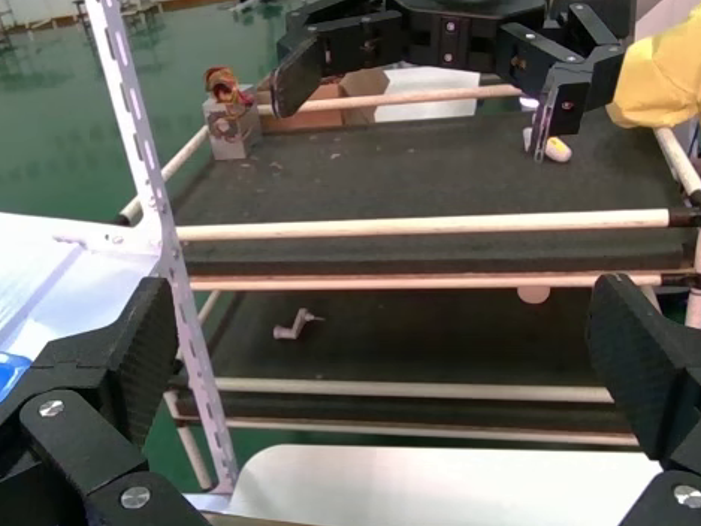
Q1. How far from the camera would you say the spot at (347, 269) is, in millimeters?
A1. 1212 millimeters

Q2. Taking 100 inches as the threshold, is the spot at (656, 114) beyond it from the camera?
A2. nope

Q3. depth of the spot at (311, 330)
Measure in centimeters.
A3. 170.9 centimeters

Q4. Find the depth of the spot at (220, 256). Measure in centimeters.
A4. 127.3 centimeters

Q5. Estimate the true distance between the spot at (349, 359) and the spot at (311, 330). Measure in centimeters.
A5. 15.1 centimeters

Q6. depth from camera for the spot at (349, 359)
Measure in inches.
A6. 63.4 inches

